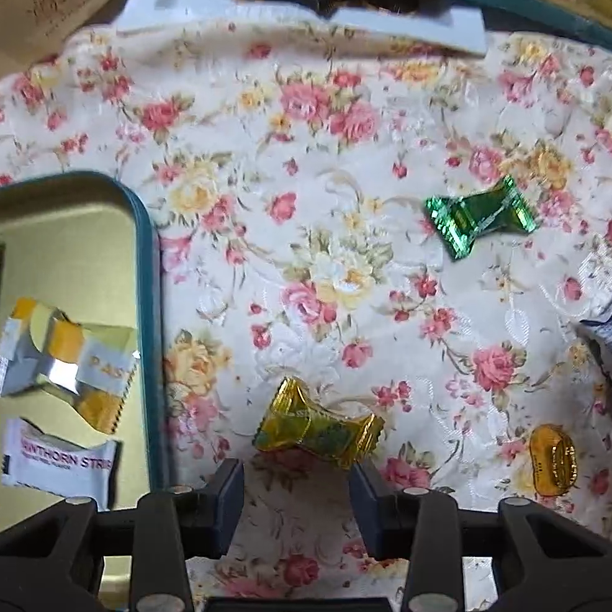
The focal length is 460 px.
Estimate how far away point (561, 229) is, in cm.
22.0
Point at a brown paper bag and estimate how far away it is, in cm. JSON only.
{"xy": [33, 6], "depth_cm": 18.4}
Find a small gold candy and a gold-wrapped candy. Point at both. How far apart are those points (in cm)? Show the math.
Small gold candy: pixel (552, 459), depth ≈ 20.7 cm
Gold-wrapped candy: pixel (317, 433), depth ≈ 20.6 cm
Difference across the image ≈ 12.2 cm
Depth difference = 20.7 − 20.6 = 0.1 cm
Distance = √(difference across the image² + depth difference²) = √(12.2² + 0.1²) = 12.2 cm
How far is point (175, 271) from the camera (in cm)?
21.6
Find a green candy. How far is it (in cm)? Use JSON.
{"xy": [478, 216], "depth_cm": 20.7}
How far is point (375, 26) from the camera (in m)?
0.214
